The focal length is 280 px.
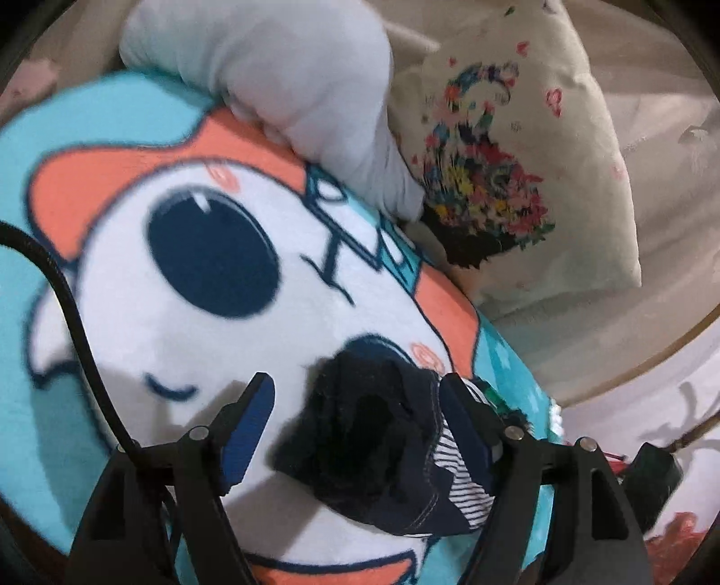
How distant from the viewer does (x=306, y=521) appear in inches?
4.57

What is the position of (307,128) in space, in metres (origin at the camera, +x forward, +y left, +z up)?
(0.221, 0.048, 0.165)

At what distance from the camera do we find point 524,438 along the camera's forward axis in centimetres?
6.4

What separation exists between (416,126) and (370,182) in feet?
0.264

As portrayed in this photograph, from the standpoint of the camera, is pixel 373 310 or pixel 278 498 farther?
pixel 373 310

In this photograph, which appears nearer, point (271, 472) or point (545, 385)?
point (271, 472)

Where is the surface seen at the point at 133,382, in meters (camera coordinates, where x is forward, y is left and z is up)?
(0.094, 0.106, -0.038)

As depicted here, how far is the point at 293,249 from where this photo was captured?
0.208 meters

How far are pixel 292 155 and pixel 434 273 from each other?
222 mm

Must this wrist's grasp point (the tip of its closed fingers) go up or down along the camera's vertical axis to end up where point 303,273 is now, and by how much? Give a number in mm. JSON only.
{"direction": "up", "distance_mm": 56}

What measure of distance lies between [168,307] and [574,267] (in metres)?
0.388

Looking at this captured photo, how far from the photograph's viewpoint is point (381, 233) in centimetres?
29.9

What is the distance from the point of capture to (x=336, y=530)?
12.2 cm

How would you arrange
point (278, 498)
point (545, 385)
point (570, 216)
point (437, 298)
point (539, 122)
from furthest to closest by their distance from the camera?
point (545, 385) → point (437, 298) → point (570, 216) → point (539, 122) → point (278, 498)

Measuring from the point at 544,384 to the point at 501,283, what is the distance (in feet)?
1.387

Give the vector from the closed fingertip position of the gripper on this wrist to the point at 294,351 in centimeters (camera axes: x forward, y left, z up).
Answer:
(3.8, 4.0, 0.4)

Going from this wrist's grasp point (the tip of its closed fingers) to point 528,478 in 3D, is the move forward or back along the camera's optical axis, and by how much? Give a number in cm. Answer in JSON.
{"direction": "back", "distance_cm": 8.1}

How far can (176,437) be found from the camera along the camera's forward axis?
0.322 ft

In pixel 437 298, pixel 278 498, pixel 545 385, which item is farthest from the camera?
pixel 545 385

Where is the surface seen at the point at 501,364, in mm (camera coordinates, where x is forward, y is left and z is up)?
(386, -225, -98)

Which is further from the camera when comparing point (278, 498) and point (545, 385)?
point (545, 385)

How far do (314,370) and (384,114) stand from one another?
24.8 centimetres

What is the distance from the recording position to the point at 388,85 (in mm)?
206

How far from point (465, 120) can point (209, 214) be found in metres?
0.232

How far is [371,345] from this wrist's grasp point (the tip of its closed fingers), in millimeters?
88

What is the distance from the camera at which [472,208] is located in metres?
0.257

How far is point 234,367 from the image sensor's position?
0.448 ft
